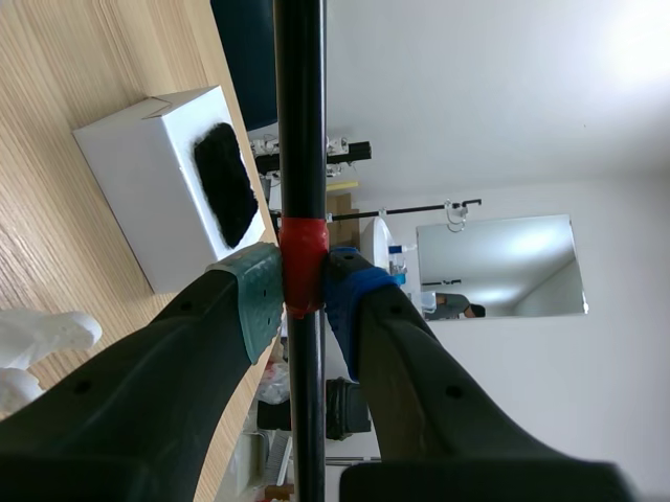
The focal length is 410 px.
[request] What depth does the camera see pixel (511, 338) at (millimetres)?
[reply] about 2466 millimetres
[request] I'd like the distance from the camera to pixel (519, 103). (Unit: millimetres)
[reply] about 1965 millimetres
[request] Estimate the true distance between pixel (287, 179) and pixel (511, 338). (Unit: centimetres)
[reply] about 263.5 centimetres
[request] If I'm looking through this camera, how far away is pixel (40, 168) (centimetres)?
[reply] about 27.0 centimetres
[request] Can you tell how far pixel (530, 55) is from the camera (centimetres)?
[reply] about 170.6 centimetres
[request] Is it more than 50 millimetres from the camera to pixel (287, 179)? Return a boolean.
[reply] true
